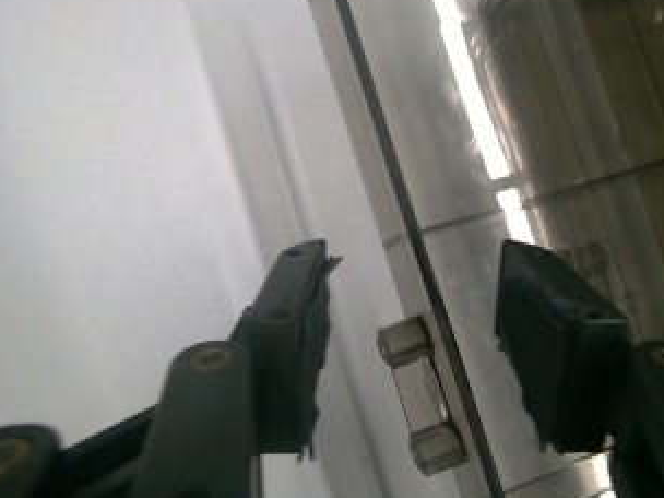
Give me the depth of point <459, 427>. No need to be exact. 6 inches, roughly.
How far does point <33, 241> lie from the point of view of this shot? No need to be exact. I'd estimate 5 inches.
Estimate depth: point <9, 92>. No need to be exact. It's about 6 inches away.
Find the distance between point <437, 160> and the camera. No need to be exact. Close to 7 inches.
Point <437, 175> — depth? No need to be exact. Depth: 6 inches.
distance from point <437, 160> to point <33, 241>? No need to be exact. They're about 5 inches apart.
